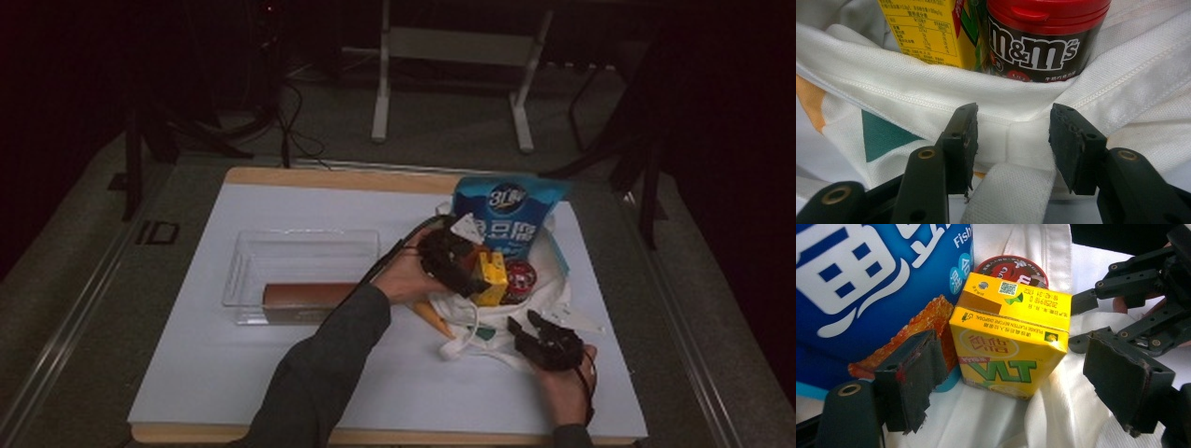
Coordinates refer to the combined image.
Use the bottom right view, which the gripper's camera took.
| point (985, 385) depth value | 175 millimeters |
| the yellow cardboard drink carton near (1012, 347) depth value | 112 millimeters |
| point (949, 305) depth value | 130 millimeters |
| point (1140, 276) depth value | 183 millimeters |
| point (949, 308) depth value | 132 millimeters |
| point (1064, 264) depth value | 208 millimeters |
